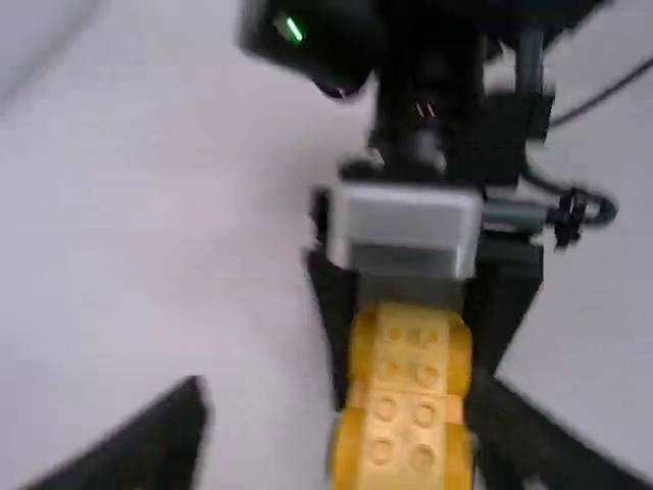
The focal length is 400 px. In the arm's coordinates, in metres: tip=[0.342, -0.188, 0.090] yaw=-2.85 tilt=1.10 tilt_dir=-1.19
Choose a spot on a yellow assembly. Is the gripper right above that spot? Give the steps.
Yellow assembly: at (402, 438)
Going straight down, the gripper lands at: (372, 453)
Error right in the picture: about 0.012 m
Error up in the picture: about 0.006 m
Picture right, in the arm's axes = (cos(yaw), sin(yaw)) = (cos(-2.85), sin(-2.85)) = (-0.958, -0.287)
Picture up, in the arm's axes = (-sin(yaw), cos(yaw)) = (0.287, -0.958)
Move = error right * picture right + error up * picture up = 0.012 * (-0.958, -0.287) + 0.006 * (0.287, -0.958) = (-0.010, -0.009) m
New position = tip + move = (0.342, -0.188) + (-0.010, -0.009) = (0.332, -0.197) m
Distance to move = sqrt((-0.010)^2 + (-0.009)^2) = 0.013 m
Lined up (within 0.02 m)? 0.013 < 0.02, so yes
